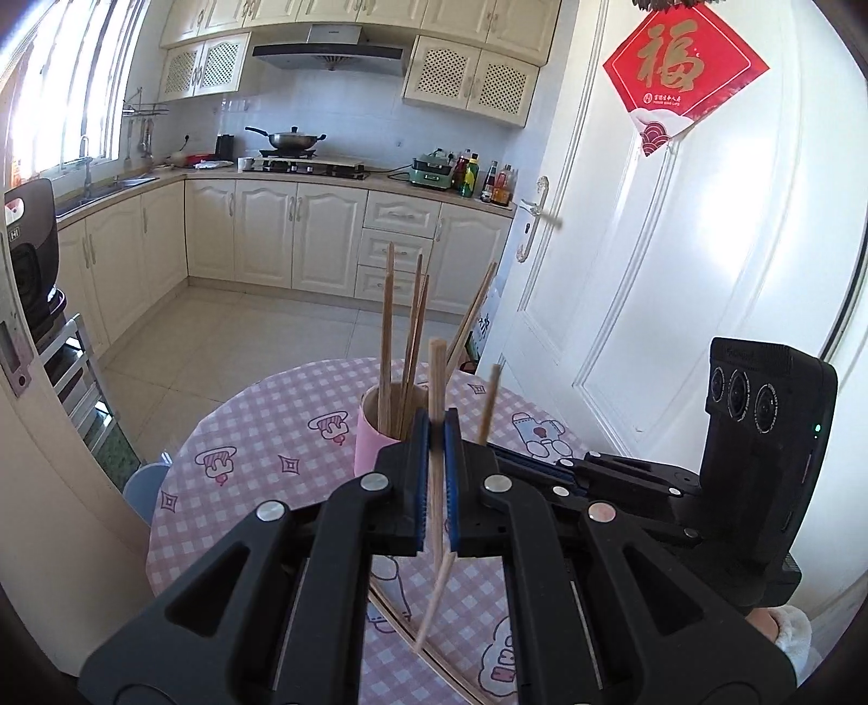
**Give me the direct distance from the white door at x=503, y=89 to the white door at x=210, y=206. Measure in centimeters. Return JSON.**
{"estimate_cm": 188.5}

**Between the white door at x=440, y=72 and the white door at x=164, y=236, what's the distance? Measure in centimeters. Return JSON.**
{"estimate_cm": 186.6}

